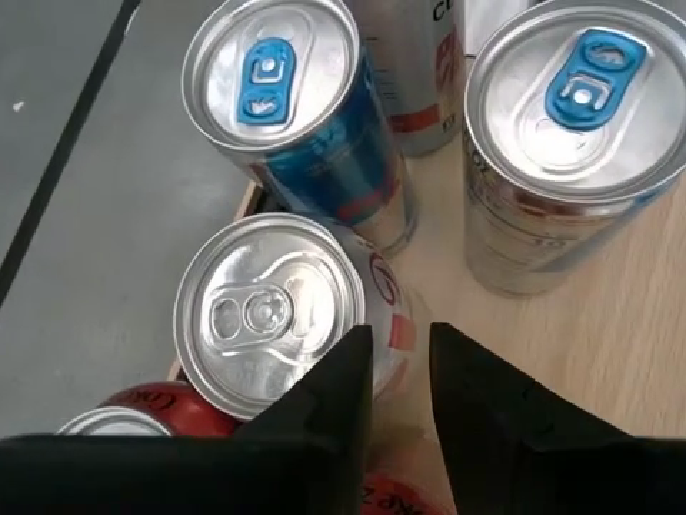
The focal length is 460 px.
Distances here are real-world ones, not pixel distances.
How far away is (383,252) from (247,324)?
0.393 ft

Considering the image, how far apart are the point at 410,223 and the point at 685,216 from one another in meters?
0.13

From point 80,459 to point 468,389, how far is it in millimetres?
57

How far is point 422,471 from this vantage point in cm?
21.3

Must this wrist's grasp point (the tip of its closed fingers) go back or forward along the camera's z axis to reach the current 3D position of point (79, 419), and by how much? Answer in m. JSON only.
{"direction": "forward", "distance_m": 0.019}

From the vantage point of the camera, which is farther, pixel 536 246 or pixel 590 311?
pixel 590 311

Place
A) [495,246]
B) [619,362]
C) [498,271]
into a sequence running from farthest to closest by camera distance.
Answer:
[619,362] > [498,271] > [495,246]

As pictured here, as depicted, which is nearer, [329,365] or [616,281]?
[329,365]

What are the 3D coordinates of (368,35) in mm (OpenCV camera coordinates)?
(9, -75, 155)

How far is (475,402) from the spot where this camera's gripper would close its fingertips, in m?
0.04

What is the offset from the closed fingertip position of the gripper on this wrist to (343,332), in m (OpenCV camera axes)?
(-0.012, -0.001, 0.010)

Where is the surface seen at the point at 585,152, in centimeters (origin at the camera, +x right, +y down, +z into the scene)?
(5.3, -2.3, 9.9)

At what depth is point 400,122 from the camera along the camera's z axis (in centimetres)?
21.4

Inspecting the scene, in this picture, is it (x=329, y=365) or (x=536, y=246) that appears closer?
(x=329, y=365)

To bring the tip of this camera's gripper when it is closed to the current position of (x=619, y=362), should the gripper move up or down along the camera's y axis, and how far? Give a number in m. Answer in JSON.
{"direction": "down", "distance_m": 0.028}

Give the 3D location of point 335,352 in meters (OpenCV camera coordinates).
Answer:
(-0.001, 0.018, 0.087)

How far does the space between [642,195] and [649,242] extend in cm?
14.3

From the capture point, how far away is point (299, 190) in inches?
5.60

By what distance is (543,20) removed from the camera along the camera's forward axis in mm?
106

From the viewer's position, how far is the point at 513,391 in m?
0.07

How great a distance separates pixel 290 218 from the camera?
4.96 inches

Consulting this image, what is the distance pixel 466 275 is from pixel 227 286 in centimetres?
13.9

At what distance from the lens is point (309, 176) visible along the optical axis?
13.4 centimetres

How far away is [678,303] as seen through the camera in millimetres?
204

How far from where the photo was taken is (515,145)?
0.10m

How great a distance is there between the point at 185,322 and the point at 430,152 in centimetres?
16.9

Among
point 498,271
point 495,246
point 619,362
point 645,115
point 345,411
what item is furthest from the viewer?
point 619,362
